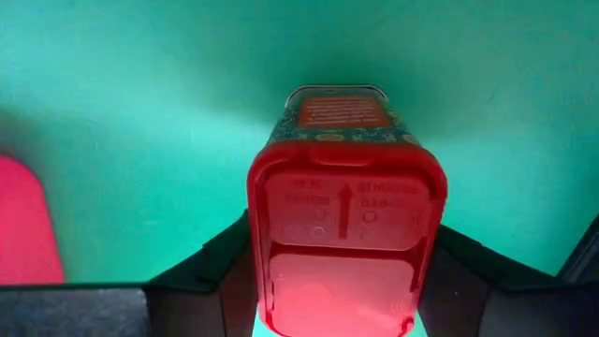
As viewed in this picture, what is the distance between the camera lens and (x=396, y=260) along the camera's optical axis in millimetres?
81

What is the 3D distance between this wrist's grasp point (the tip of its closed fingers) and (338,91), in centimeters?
6.3

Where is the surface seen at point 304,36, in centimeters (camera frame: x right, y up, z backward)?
(0.1, 6.3, -13.8)

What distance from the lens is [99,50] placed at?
0.478 ft

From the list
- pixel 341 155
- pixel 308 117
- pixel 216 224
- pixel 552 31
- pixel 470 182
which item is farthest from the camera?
pixel 216 224

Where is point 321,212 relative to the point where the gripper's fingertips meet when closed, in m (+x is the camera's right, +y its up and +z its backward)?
(-0.005, 0.009, 0.034)

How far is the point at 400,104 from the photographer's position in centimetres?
14.8

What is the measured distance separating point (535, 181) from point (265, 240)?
15.6 centimetres

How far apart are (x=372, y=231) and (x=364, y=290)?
20 mm

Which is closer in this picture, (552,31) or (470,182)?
(552,31)

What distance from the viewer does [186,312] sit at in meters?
0.048

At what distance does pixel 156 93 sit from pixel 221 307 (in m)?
0.127

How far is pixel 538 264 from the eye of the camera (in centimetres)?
18.2

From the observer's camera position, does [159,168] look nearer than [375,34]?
No

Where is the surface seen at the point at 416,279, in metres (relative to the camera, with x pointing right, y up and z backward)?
(0.032, -0.029, -0.083)

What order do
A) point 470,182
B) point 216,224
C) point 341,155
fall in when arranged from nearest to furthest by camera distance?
point 341,155 < point 470,182 < point 216,224

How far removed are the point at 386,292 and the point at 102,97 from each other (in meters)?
0.162

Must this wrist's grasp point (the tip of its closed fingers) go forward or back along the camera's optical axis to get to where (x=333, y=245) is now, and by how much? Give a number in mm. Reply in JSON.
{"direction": "back", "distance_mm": 29}

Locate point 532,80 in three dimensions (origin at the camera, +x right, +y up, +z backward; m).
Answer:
(0.107, 0.043, -0.139)

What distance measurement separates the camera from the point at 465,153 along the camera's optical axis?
0.156 metres

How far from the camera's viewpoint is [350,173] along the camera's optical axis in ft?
0.234

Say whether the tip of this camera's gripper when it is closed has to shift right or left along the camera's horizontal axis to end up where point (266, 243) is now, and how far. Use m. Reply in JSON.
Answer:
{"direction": "left", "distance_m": 0.020}

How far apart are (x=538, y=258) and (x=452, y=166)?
0.086 metres

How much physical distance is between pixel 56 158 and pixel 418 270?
19.8 centimetres

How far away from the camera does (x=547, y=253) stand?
17.8 centimetres

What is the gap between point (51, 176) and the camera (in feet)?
0.583

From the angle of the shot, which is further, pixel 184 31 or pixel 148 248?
pixel 148 248
